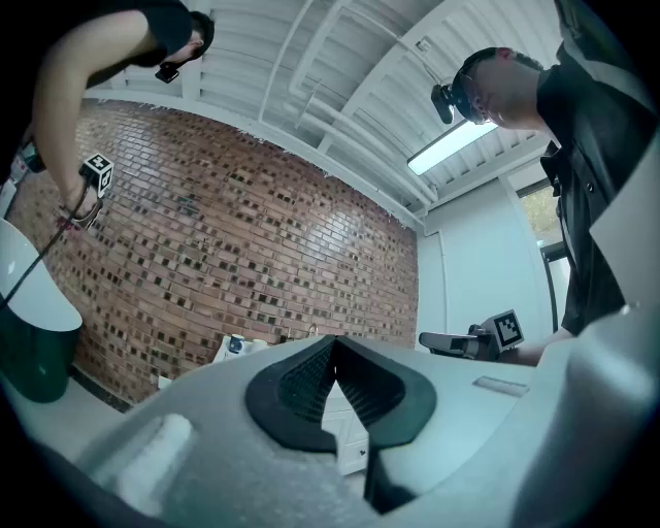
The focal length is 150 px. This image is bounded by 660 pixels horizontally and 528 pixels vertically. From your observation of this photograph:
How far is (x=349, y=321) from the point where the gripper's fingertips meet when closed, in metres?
1.203

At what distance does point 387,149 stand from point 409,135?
38.8cm

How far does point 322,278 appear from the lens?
1195 mm

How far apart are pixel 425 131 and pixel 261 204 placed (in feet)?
5.895

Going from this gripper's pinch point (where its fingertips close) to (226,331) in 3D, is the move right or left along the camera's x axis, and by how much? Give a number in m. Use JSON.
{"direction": "left", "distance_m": 0.644}

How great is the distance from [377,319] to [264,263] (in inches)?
43.21

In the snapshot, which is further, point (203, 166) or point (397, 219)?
point (397, 219)

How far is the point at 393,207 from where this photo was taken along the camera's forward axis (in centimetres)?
193.8

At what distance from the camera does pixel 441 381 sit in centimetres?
4.4

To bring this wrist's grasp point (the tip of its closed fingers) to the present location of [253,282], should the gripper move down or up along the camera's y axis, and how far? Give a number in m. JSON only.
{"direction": "down", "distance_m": 0.090}

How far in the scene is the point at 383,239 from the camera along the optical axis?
167.5 cm

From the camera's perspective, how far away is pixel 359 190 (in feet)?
5.541

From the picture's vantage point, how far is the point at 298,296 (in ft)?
3.508

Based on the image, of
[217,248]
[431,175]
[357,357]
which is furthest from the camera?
[431,175]

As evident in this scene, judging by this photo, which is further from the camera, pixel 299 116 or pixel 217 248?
pixel 299 116

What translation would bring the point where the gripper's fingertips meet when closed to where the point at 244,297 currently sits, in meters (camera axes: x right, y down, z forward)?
(-0.556, 0.183, 0.782)

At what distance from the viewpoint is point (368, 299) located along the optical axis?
4.498 feet

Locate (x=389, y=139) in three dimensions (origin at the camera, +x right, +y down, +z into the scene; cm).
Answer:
(63.7, -134.3, 142.6)

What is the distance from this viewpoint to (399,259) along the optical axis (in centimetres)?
174.6

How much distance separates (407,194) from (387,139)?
89.9 cm

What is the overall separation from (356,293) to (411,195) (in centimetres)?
175.7

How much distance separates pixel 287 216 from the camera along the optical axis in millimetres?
1172

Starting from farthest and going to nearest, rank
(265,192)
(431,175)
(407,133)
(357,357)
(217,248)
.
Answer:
(431,175)
(407,133)
(265,192)
(217,248)
(357,357)

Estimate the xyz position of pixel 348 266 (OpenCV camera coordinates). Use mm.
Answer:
(139, 57, 1346)

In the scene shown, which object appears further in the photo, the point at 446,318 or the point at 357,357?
the point at 446,318

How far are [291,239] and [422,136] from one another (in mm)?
1752

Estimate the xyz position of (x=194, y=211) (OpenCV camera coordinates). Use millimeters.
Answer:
(-934, -327, 830)
